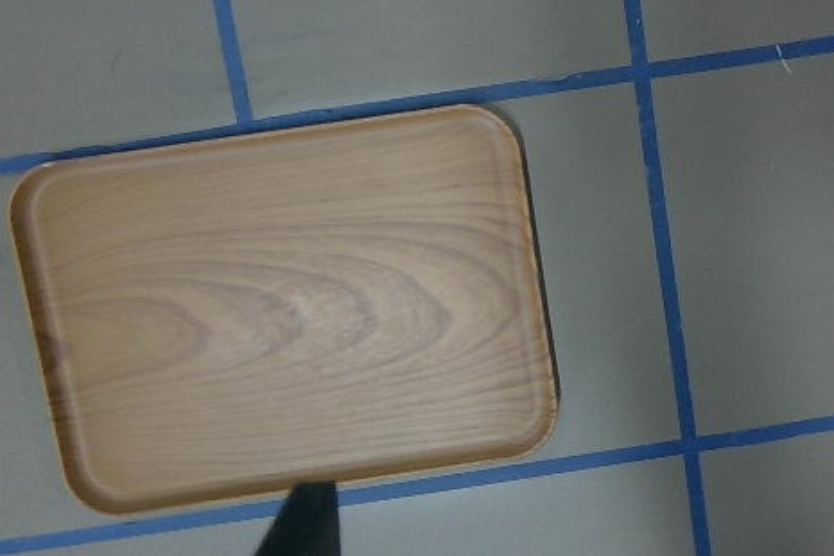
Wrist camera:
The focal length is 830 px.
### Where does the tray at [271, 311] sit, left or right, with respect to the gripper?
It's left for the tray at [271, 311].

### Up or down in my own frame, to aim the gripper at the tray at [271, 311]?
The gripper should go down.

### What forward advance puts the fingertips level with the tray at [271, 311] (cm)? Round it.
About 35 centimeters.

